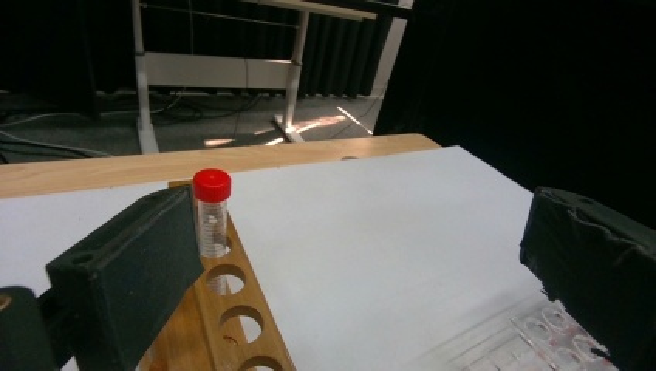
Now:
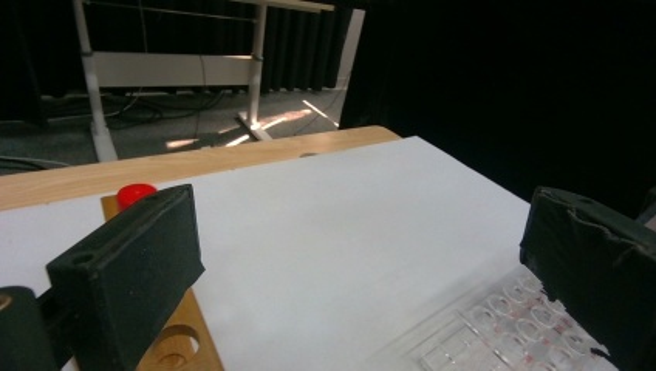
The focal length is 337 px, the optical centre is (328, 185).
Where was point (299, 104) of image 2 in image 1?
[333, 110]
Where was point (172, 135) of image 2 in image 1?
[210, 134]
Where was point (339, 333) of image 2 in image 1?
[382, 333]
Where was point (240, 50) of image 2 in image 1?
[280, 55]
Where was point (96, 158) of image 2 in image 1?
[140, 151]
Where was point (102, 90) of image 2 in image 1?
[150, 88]
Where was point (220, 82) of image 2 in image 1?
[260, 85]
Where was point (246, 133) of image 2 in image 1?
[281, 136]
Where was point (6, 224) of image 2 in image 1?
[77, 203]
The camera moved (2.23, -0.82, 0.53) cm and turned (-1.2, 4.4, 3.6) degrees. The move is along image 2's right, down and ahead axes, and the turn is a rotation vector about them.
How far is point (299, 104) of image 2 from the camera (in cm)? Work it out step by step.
In image 1: (333, 110)
Lens distortion: small
Corrected for the turn = (333, 110) rotated by (1.2, -4.4, -3.6) degrees = (302, 103)
Disparity in x = 302 - 299 = 3 px, too small to triangulate
Depth ~ 237.9 cm
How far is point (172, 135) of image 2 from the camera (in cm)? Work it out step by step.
In image 1: (210, 134)
Lens distortion: small
Corrected for the turn = (210, 134) rotated by (1.2, -4.4, -3.6) degrees = (176, 134)
Disparity in x = 176 - 172 = 4 px, too small to triangulate
Depth ~ 170.3 cm
